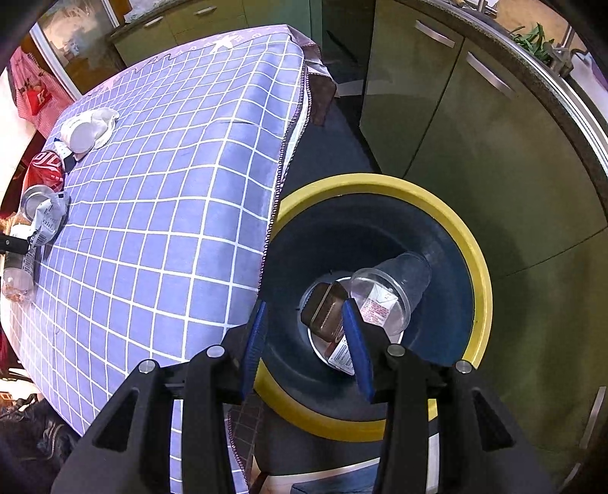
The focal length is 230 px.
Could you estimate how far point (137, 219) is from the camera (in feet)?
0.494

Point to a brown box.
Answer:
(323, 312)

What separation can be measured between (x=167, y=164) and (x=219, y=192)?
0.220ft

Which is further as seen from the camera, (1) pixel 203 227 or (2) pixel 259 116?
(2) pixel 259 116

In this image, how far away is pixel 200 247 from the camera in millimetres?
140

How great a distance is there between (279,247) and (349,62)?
1.015 metres

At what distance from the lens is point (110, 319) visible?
0.127 meters

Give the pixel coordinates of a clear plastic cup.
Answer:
(395, 293)

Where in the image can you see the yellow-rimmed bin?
(480, 288)

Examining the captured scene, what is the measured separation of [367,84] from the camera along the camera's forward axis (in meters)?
0.698

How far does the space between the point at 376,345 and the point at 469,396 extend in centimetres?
4.2

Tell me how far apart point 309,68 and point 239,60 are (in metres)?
0.144

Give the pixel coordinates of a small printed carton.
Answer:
[342,353]

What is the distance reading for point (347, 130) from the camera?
1.034 metres

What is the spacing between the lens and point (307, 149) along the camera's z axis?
1.003 metres

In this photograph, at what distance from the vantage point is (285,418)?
0.140 m

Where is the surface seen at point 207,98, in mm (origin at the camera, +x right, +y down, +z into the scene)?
(-97, -157, 190)

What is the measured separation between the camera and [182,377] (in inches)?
2.50

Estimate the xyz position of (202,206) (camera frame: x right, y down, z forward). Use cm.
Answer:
(-6.8, -3.0, 14.8)

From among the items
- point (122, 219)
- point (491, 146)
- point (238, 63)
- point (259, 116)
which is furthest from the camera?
point (491, 146)

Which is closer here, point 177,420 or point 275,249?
point 177,420
